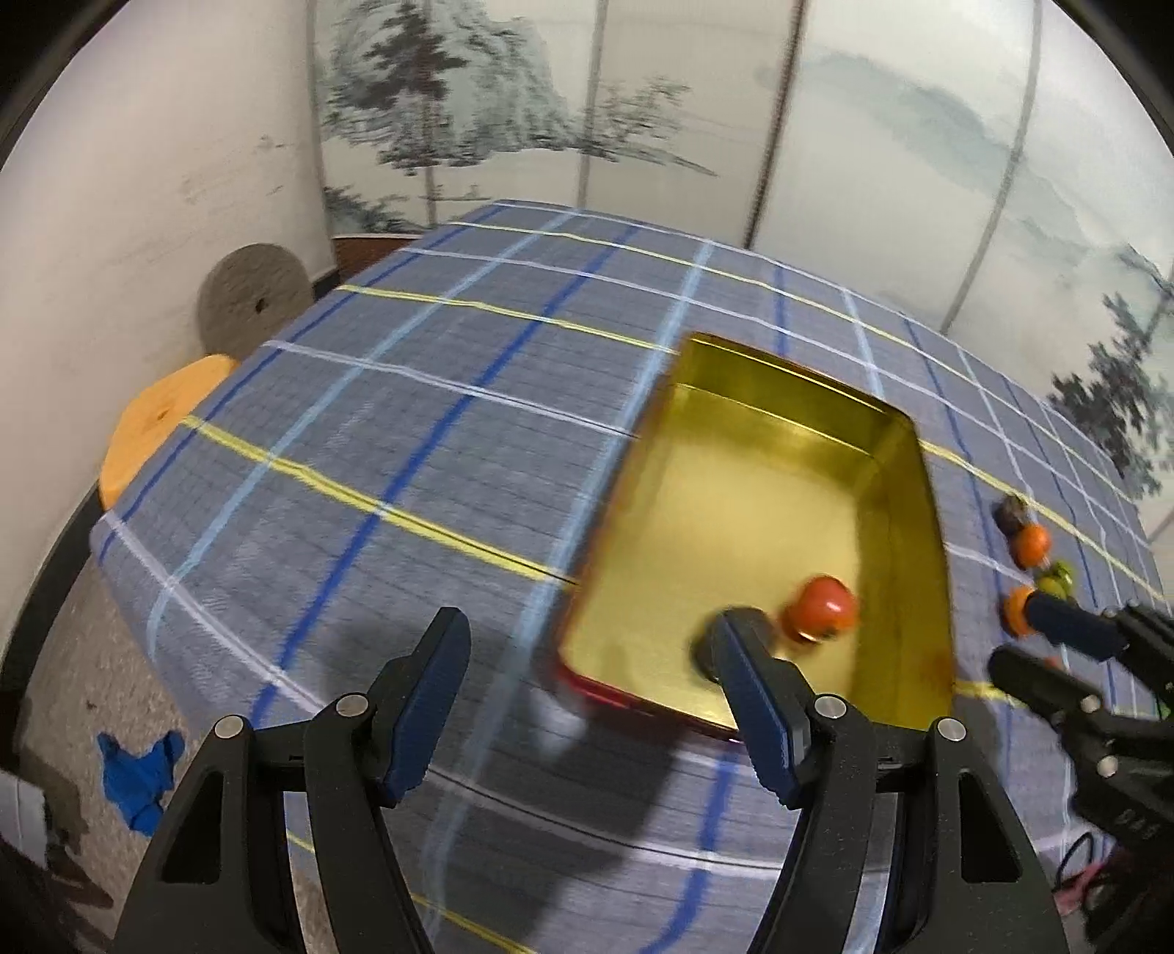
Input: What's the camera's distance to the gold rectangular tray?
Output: 266 mm.
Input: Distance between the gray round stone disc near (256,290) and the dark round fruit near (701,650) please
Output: 1609 mm.
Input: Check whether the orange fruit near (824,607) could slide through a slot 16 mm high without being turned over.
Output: No.
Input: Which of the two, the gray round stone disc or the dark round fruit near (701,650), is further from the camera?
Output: The gray round stone disc.
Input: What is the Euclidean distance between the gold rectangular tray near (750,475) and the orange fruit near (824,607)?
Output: 105 mm.
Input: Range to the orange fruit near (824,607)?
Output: 184 mm.
